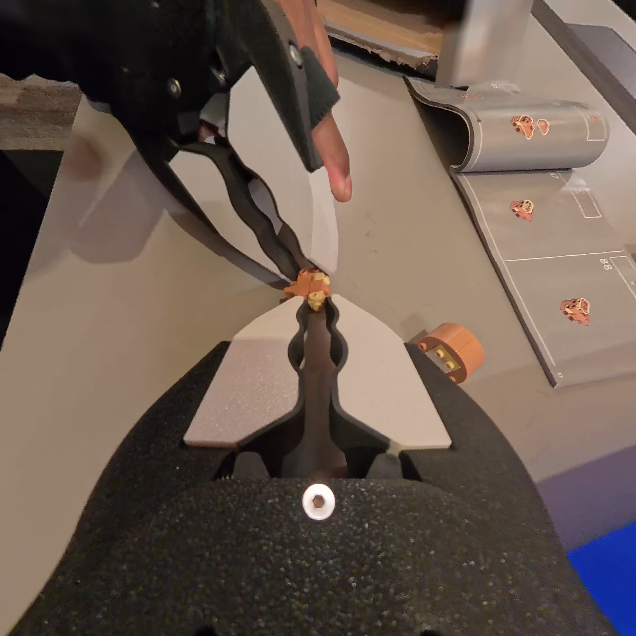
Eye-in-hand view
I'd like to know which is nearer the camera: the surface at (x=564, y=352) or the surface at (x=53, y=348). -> the surface at (x=53, y=348)
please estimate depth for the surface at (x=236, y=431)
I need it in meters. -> approximately 0.066m
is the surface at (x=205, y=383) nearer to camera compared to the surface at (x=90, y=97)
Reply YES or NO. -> YES
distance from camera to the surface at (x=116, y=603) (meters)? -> approximately 0.038m
